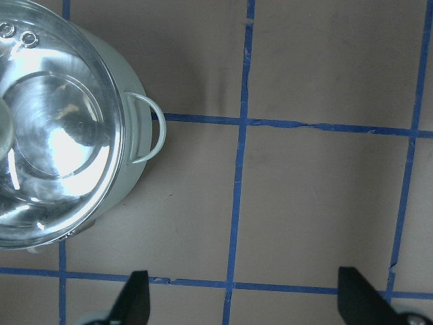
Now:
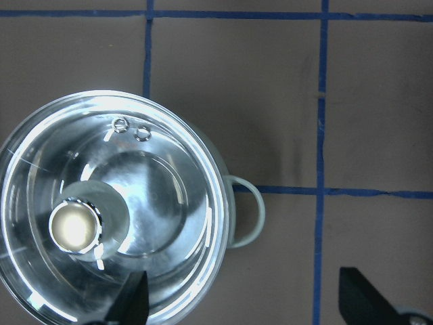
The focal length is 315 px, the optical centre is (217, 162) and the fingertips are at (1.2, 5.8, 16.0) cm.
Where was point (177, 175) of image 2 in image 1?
[88, 91]
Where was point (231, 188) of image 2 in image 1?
[133, 106]
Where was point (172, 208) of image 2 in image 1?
[86, 124]
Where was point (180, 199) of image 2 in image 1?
[94, 116]
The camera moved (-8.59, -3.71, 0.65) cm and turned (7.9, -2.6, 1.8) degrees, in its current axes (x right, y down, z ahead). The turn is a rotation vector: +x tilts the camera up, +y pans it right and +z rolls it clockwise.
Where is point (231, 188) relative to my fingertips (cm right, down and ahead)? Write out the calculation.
Match in image 1: (133, 106)
Lens distortion: small
Corrected for the turn = (133, 106) rotated by (-7.9, 2.6, -1.8) degrees = (148, 153)
Shift in x = 148 − 231 = -83 px
Pixels from centre = 148 − 217 = -69 px
Depth = (focal length × move right − pixels from centre × move ahead) ÷ shift = (315 × (-8.59) − (-69) × 0.65) ÷ (-83) = (-2705.85 − (-44.85)) ÷ (-83) = -2661 ÷ (-83) = 32.1 cm
Right of the camera = (x − centre x) × depth ÷ focal length = (231 − 217) × 32.1 ÷ 315 = 1.4 cm
Down from the camera = (y − centre y) × depth ÷ focal length = (188 − 162) × 32.1 ÷ 315 = 2.6 cm
From the fingertips = (right, down, depth) − fingertips = (1.4, 2.6, 32.1) − (1.2, 5.8, 16.0) = (0.2, -3.2, 16.1) cm
Is that point where the fingertips would close? no
